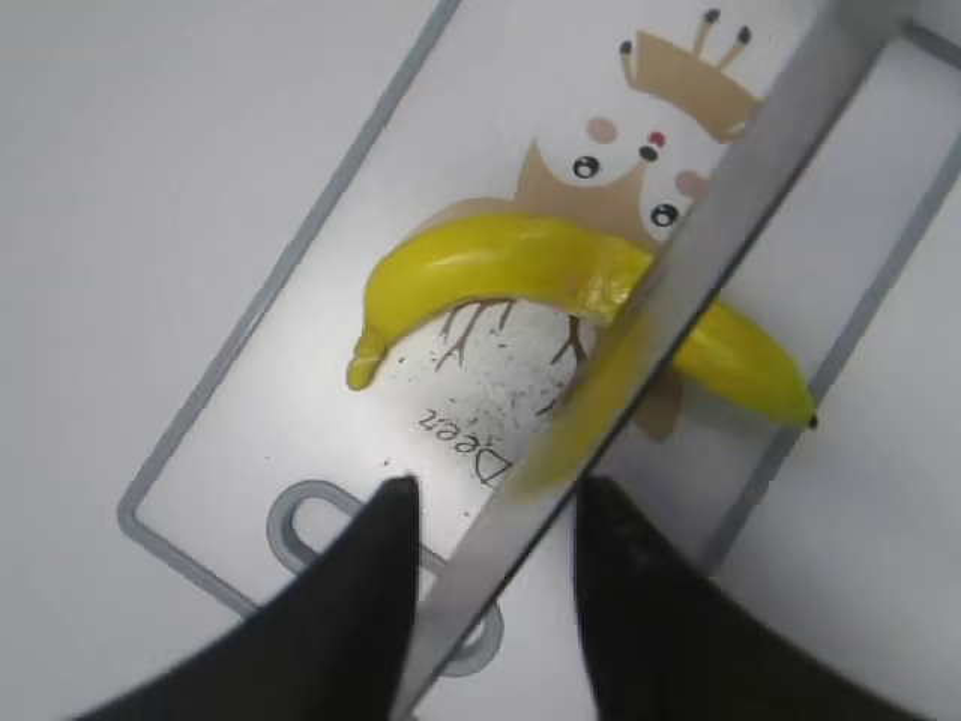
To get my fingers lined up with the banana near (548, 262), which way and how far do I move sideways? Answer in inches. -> right 0.8 in
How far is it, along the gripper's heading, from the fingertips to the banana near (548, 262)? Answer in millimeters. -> 174 mm
